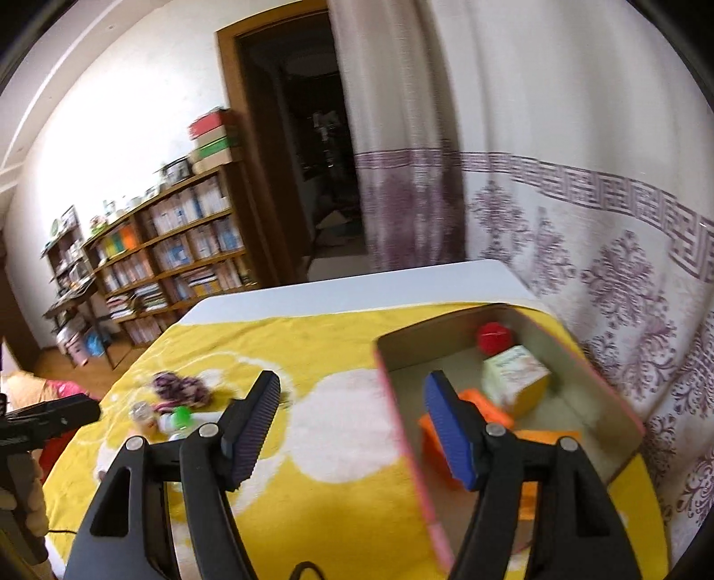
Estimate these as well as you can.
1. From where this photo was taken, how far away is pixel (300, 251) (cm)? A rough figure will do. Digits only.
219
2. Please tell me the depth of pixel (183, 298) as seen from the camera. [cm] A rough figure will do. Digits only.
170
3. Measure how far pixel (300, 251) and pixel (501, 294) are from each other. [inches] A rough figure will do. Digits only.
77
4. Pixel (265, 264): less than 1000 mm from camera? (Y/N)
N
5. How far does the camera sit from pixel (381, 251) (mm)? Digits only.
764
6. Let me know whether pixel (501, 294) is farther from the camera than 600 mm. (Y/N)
N
